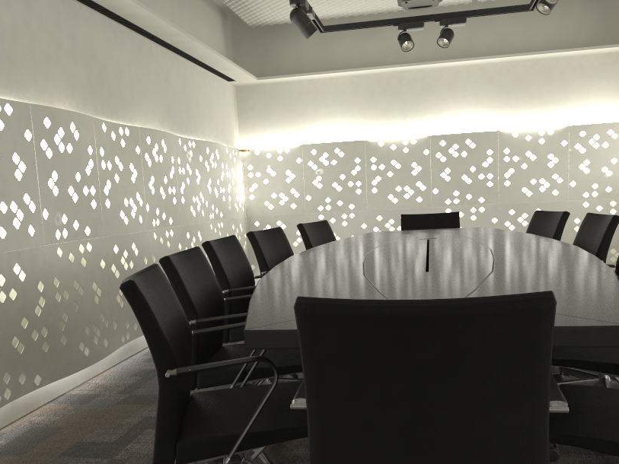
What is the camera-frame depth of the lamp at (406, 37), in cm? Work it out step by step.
Opposite edges: (409, 22), (409, 51)
Actual size across the view ≈ 20.4 cm
Apparent size = 51 - 22 = 29 px
Focal length ≈ 680 px
Distance from the camera = focal length · actual size / apparent size = 680 · 20.4 / 29 = 478.3 cm
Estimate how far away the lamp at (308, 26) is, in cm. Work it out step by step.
Opposite edges: (309, 7), (309, 38)
Actual size across the view ≈ 18.6 cm
Apparent size = 38 - 7 = 31 px
Distance from the camera = focal length · actual size / apparent size = 680 · 18.6 / 31 = 408.0 cm
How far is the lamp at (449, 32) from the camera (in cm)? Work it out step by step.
Opposite edges: (464, 16), (441, 47)
Actual size across the view ≈ 26.3 cm
Apparent size = √((464 - 441)² + (47 - 16)²) = 39 px
Distance from the camera = focal length · actual size / apparent size = 680 · 26.3 / 39 = 458.6 cm
